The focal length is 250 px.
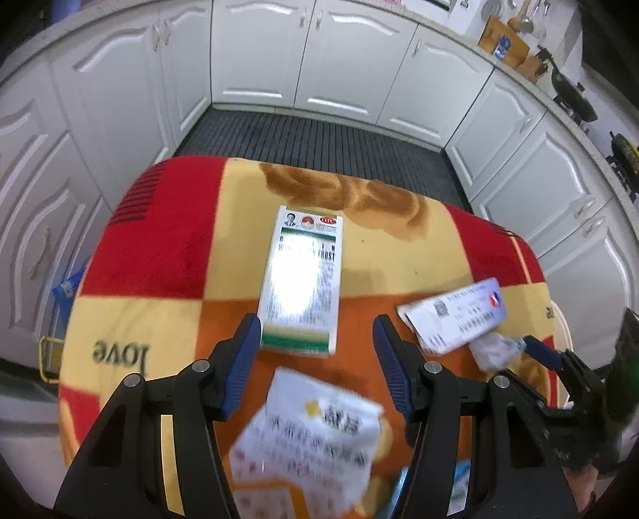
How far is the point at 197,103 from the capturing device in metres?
0.90

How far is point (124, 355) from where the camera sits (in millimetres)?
133

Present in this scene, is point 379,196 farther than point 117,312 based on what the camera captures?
Yes

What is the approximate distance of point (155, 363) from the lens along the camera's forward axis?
0.454ft

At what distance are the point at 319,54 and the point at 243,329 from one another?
1.23 metres

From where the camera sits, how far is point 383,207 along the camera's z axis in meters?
0.24

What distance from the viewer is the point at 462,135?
1.07m

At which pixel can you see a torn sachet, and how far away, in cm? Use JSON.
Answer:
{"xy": [311, 435], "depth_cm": 12.6}

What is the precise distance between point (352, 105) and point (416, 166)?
1.545ft

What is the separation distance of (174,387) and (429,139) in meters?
1.57

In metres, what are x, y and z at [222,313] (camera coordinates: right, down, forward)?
(-0.068, 0.038, 0.167)

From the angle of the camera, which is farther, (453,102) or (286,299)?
(453,102)

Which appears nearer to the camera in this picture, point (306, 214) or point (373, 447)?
point (373, 447)

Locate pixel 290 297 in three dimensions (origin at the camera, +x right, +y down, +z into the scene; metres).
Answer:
(-0.016, 0.022, 0.153)

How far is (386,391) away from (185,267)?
0.18 metres

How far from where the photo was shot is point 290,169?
0.793 ft

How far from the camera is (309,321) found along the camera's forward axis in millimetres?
148

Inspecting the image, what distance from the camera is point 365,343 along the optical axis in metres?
0.17
